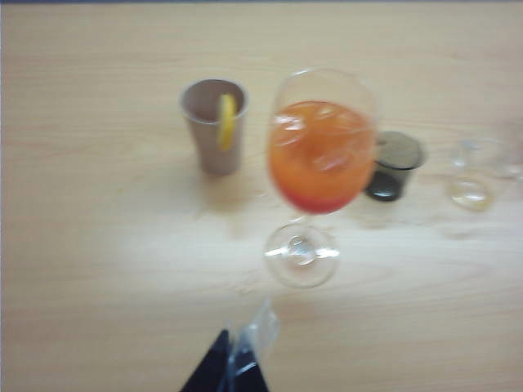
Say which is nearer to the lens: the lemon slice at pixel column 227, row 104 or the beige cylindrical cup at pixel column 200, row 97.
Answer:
It's the lemon slice.
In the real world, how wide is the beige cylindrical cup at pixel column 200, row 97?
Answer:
Probably around 5.6 cm.
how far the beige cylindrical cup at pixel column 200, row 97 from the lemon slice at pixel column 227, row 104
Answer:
Roughly 8.6 cm in a straight line.
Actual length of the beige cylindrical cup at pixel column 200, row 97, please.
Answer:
I make the beige cylindrical cup at pixel column 200, row 97 about 10.7 cm.
